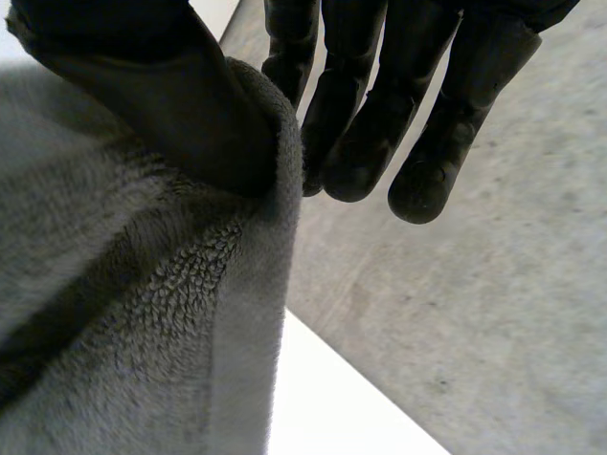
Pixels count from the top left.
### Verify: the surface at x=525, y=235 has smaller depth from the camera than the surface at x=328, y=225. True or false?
true

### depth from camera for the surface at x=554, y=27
approx. 55.3 cm

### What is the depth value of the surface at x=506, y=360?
approx. 53.9 cm

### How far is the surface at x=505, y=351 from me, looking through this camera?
approx. 54.1 cm

